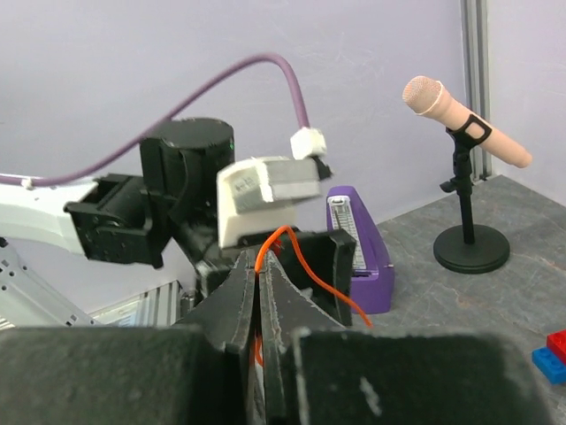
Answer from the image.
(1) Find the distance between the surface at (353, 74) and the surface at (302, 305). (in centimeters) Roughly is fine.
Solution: Straight line: 71 cm.
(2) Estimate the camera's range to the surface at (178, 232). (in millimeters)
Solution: Roughly 316 mm.
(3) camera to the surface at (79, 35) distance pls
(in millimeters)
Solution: I'd estimate 597 mm.
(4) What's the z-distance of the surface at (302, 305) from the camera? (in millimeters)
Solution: The depth is 91 mm.
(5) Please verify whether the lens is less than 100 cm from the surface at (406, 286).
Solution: Yes.
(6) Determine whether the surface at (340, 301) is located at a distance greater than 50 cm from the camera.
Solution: No.
